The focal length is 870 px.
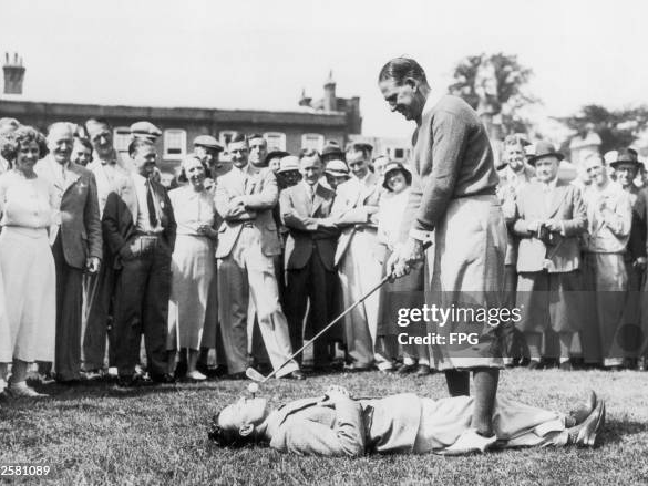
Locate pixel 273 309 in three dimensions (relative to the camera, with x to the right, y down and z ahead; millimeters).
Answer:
(-561, 732, 9586)

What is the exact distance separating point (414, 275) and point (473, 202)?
4192mm

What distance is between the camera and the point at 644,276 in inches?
434

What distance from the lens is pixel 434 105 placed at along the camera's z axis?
222 inches

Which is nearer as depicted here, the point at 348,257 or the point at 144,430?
the point at 144,430

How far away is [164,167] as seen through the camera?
4790 centimetres

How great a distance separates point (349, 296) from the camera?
34.5ft

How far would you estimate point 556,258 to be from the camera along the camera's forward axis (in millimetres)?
10502

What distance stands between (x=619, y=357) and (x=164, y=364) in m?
5.51

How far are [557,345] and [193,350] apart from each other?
4.41 meters

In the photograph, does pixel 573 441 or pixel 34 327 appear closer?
pixel 573 441

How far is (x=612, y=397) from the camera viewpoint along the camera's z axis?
25.4ft

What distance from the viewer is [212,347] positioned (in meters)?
9.76

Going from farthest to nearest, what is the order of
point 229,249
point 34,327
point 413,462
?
point 229,249
point 34,327
point 413,462

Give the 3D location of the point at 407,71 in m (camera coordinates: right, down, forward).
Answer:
(0.55, -1.13, 5.72)

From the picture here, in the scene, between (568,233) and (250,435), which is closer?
(250,435)

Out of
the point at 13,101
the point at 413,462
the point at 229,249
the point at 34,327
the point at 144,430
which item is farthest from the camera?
the point at 13,101

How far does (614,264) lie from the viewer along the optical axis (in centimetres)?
1092

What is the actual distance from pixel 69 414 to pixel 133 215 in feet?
8.88

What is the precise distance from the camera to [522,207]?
10.7 metres

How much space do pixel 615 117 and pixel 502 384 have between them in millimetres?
57616

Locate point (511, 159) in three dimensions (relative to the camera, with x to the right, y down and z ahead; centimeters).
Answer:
(238, -106, 1107)

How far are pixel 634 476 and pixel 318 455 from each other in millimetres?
1816
